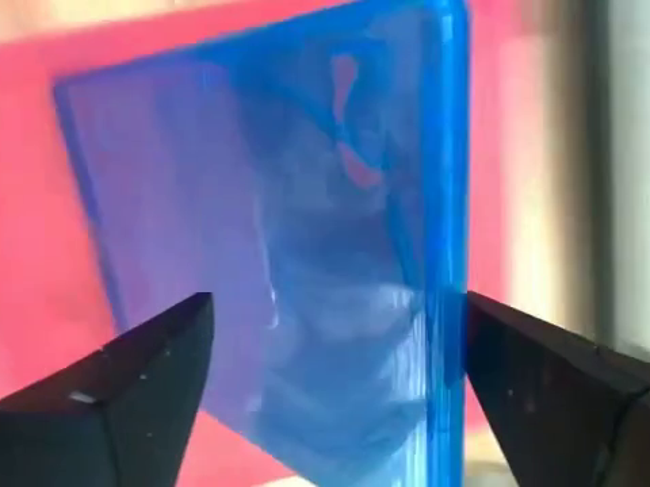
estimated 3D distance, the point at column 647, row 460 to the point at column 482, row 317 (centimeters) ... 4.0
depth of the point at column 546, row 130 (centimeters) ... 23.3
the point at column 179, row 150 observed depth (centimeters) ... 17.8
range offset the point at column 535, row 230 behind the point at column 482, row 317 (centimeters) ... 15.7
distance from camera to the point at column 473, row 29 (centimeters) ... 20.9
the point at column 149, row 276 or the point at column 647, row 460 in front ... point at column 647, row 460
